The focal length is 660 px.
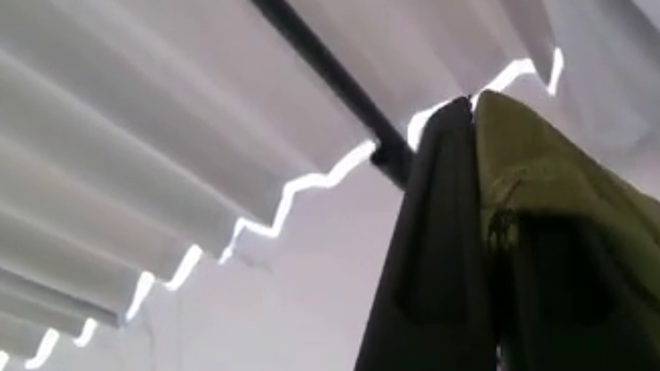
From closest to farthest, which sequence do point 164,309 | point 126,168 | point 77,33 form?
1. point 77,33
2. point 126,168
3. point 164,309

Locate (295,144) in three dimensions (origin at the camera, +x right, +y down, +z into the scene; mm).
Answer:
(-76, -101, 1603)

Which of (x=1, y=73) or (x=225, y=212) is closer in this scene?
(x=1, y=73)

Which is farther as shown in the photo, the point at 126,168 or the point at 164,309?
the point at 164,309

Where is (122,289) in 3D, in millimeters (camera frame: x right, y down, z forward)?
(-542, 273, 1842)

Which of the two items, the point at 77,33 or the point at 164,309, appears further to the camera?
the point at 164,309

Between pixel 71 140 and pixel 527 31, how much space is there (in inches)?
39.92

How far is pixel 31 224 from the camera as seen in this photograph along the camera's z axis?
63.24 inches

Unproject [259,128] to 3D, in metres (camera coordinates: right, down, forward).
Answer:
(-0.157, -0.134, 1.540)

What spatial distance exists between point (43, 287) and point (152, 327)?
0.926ft

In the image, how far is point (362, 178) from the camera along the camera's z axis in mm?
1629

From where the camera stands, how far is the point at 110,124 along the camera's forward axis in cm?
141.5

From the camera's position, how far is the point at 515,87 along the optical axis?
150.3cm

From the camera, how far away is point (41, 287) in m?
1.730

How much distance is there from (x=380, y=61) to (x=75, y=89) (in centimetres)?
62.6

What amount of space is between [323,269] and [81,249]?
60.5 centimetres

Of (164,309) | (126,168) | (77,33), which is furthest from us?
(164,309)

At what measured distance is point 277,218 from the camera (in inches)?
67.81

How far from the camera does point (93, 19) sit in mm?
1245

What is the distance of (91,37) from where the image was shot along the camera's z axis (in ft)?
4.184

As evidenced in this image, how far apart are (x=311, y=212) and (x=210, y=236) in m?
0.278

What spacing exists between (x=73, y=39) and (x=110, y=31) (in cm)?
6.7

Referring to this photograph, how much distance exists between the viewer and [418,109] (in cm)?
158.8
